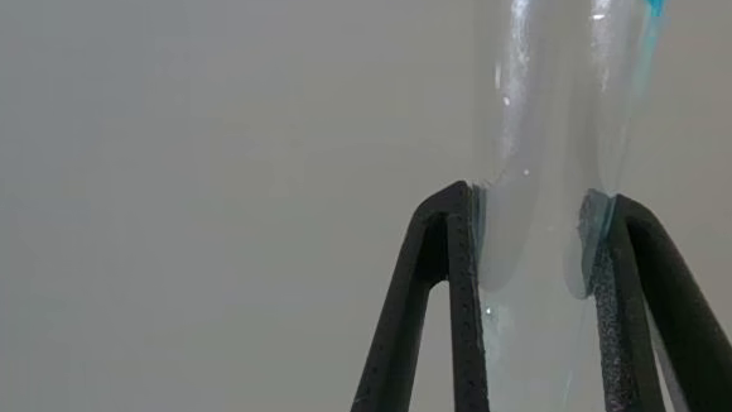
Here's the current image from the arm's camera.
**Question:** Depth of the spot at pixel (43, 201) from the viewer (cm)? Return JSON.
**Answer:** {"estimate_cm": 52.8}

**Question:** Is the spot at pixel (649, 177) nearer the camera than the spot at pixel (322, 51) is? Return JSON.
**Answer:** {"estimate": true}

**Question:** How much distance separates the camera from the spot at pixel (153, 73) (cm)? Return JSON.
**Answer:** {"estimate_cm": 52.4}

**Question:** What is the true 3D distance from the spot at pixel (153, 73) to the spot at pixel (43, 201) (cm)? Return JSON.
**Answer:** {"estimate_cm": 10.4}

